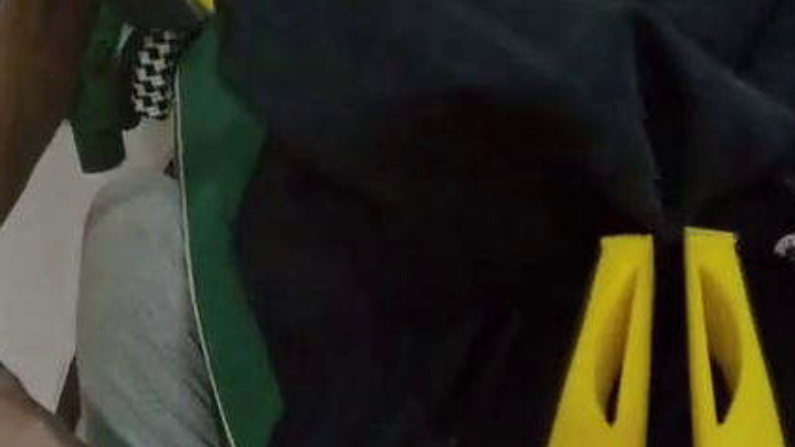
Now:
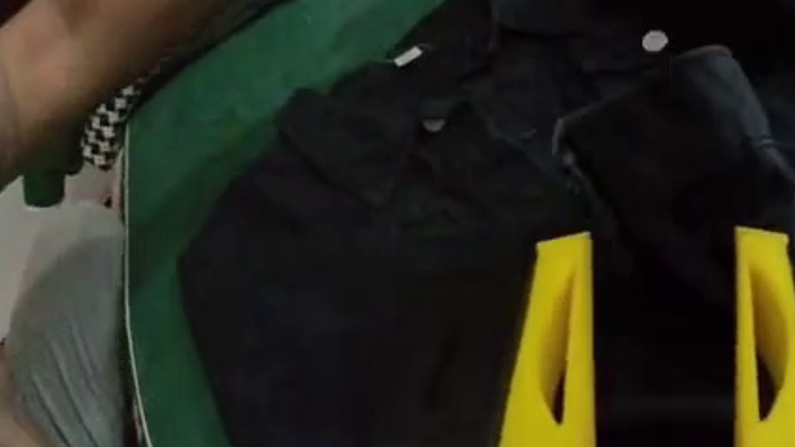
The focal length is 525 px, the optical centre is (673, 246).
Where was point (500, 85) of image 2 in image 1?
out of view
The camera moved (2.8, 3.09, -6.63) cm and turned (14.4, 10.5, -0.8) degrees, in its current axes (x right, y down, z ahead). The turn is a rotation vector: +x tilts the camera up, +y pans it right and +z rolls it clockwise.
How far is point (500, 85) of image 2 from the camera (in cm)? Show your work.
Same point in image 1: out of view, so can't triangulate
Depth ~ 30.4 cm
